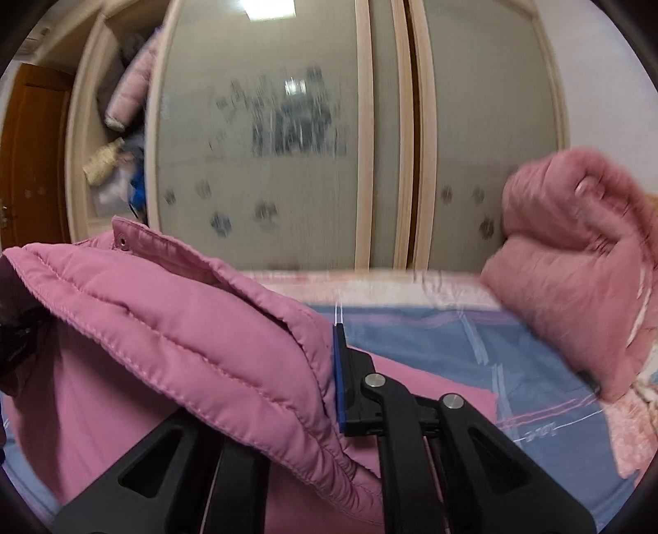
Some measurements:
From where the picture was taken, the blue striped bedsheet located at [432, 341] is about 47.7 cm away.
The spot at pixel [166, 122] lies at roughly 69.7 cm from the camera.
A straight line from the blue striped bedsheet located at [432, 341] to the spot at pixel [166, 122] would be 110.3 cm long.
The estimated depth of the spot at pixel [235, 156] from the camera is 76.9 cm.
